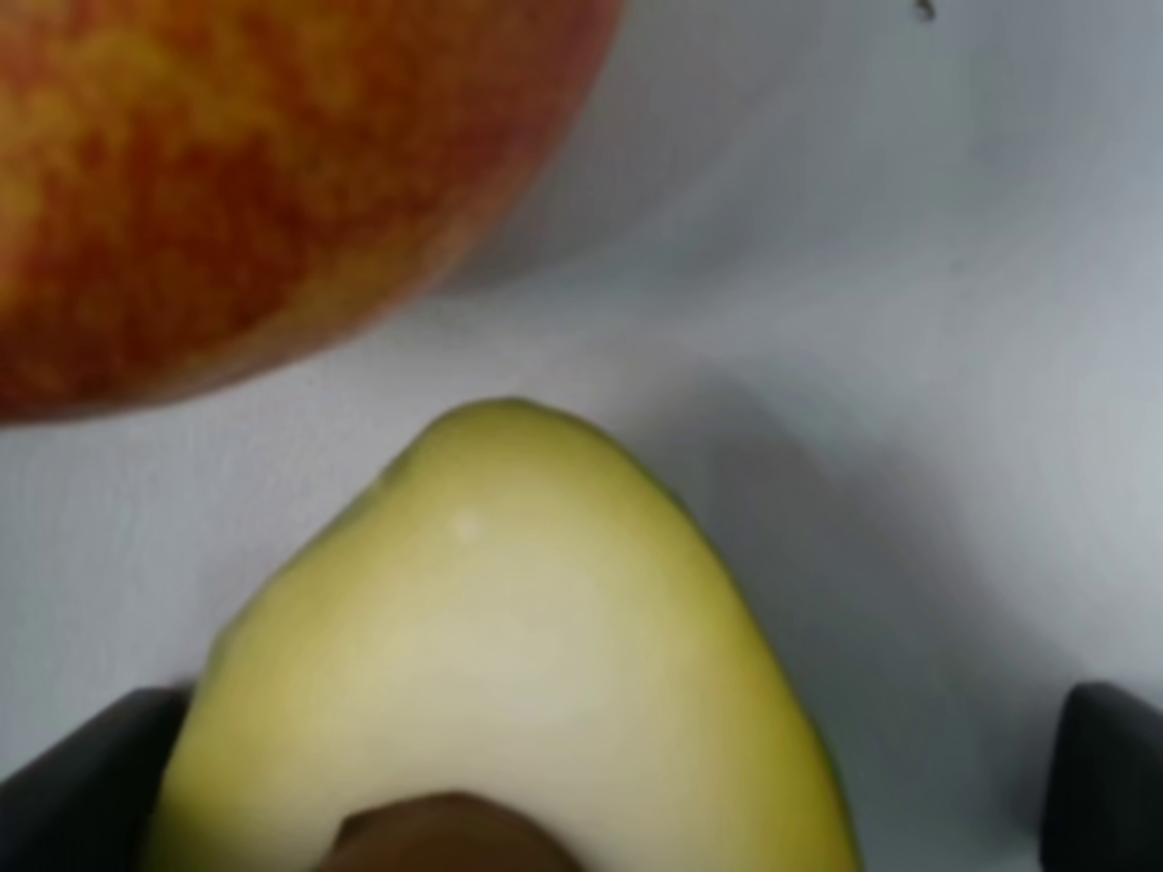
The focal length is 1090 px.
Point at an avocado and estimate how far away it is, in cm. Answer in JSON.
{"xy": [529, 673], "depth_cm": 9.2}
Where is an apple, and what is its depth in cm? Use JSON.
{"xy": [235, 164], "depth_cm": 4.7}
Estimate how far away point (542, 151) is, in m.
0.07
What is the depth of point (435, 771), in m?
0.09
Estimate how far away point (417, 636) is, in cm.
9.3
